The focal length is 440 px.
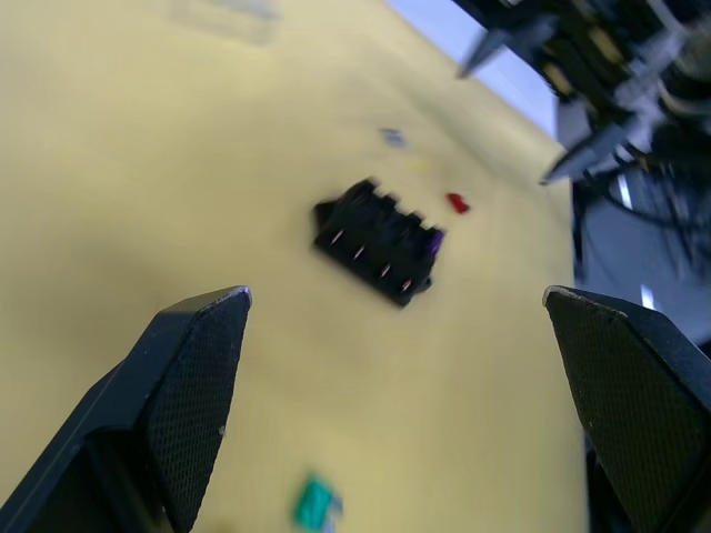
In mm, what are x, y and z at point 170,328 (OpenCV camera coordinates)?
(-30, 10, 71)

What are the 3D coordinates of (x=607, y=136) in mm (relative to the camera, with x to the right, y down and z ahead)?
(147, -77, 254)

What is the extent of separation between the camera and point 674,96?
1.201 feet

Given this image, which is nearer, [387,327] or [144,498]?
[144,498]

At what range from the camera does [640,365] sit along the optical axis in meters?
0.068

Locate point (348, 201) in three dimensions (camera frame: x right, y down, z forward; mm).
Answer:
(-4, -35, 237)

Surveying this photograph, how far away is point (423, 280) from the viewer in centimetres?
23.9

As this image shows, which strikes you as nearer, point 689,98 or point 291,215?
point 291,215

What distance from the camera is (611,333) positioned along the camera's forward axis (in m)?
0.076

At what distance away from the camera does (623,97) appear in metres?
0.246

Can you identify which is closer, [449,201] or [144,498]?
[144,498]

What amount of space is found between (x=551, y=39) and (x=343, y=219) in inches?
6.59

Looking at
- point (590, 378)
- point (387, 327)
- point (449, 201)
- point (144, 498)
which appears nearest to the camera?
point (144, 498)

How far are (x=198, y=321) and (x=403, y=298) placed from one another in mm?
171

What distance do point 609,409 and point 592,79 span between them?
0.783 feet

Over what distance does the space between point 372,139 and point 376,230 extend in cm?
10.9

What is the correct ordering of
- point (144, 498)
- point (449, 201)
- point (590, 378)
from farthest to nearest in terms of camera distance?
point (449, 201), point (590, 378), point (144, 498)

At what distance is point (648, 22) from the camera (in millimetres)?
232

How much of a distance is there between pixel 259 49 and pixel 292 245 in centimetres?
16.2

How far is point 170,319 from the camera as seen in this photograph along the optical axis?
0.074m

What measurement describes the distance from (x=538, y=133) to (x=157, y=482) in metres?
0.513

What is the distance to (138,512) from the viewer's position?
5.9cm

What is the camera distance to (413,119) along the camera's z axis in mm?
360
